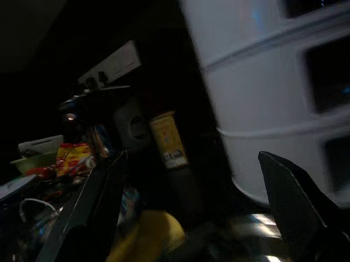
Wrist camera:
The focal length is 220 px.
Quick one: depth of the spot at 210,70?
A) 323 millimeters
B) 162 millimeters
A

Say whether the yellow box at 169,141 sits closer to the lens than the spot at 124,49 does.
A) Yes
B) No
A

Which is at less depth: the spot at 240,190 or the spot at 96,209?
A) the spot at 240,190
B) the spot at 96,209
B

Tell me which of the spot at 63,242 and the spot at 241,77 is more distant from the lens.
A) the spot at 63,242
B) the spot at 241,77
B

